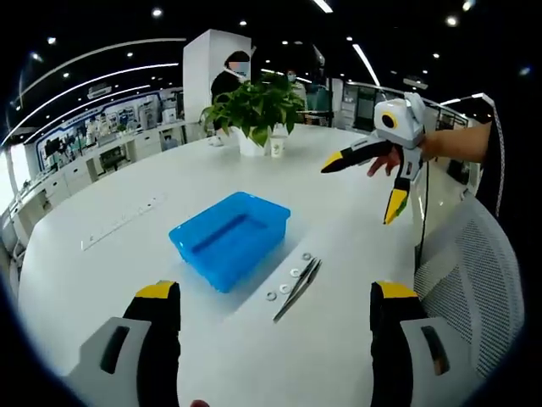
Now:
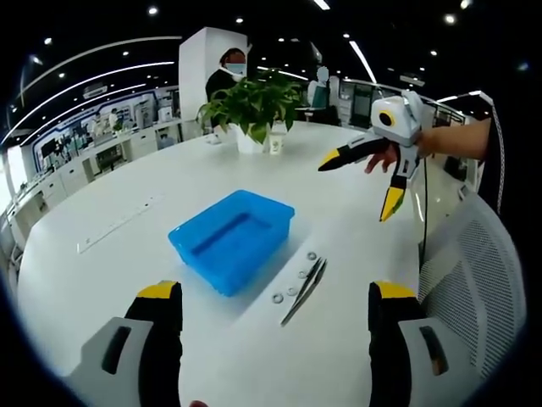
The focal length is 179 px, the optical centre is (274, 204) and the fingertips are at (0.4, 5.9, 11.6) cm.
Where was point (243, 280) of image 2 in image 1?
[239, 277]
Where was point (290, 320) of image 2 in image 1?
[282, 317]
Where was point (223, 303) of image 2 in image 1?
[220, 300]
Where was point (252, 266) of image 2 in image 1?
[248, 265]
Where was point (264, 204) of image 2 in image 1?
[262, 206]
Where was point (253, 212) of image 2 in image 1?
[251, 213]
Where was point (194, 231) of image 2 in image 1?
[193, 230]
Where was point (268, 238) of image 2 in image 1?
[264, 238]
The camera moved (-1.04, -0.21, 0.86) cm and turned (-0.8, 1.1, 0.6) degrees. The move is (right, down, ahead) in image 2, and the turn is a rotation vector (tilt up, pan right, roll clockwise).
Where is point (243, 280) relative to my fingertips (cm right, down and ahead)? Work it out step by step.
In image 1: (239, 277)
Lens distortion: small
Corrected for the turn = (239, 277) rotated by (0.8, -1.1, -0.6) degrees = (236, 275)
Disparity in x = 236 − 243 = -7 px, too small to triangulate
Estimated depth ≈ 22.2 cm
Right of the camera ≈ -4.1 cm
Down from the camera ≈ 10.0 cm
From the fingertips = (right, down, depth) − fingertips = (-4.1, 10.0, 22.2) − (0.4, 5.9, 11.6) = (-4.5, 4.1, 10.6) cm
If I closed now, would that point be between the fingertips? no
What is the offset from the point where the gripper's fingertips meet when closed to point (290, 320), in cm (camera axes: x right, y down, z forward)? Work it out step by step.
In image 1: (282, 317)
Lens distortion: significant, but it mostly cancels in the depth
Corrected for the turn = (282, 317) rotated by (0.8, -1.1, -0.6) degrees = (280, 313)
Disparity in x = 280 − 290 = -10 px
Pixels from centre = 280 − 274 = 6 px
Depth = (focal length × move right − pixels from centre × move ahead) / disparity = (179 × (-1.04) − 6 × 0.86) / (-10) = (-186.16 − 5.16) / (-10) = -191.32 / (-10) = 19.1 cm
Right of the camera ≈ 2.0 cm
Down from the camera ≈ 14.5 cm
From the fingertips = (right, down, depth) − fingertips = (2.0, 14.5, 19.1) − (0.4, 5.9, 11.6) = (1.6, 8.6, 7.5) cm
If I closed now, would that point be between the fingertips? no
